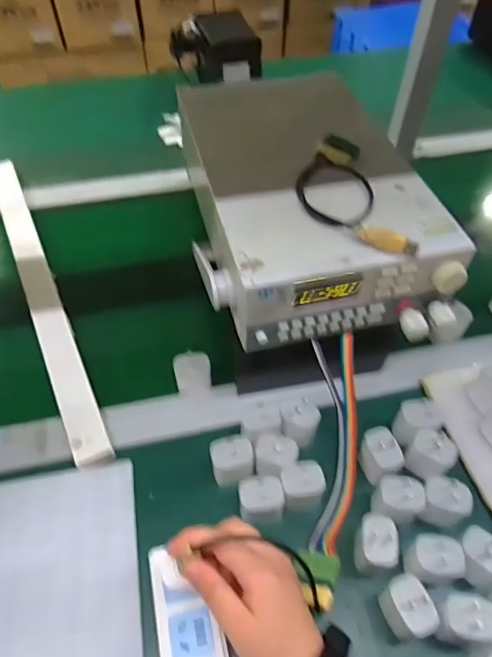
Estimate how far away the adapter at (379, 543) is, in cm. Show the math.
Opposite edges: (368, 512), (368, 573)
True size ≈ 5.6 cm
Size in the image = 573 - 512 = 61 px
Focal length ≈ 480 px
Depth = focal length * true size / size in the image = 480 * 5.6 / 61 = 44.1 cm
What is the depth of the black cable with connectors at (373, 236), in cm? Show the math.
Opposite edges: (327, 134), (401, 254)
True size ≈ 13.7 cm
Size in the image = sqrt((401 - 327)^2 + (254 - 134)^2) = 141 px
Depth = focal length * true size / size in the image = 480 * 13.7 / 141 = 46.6 cm
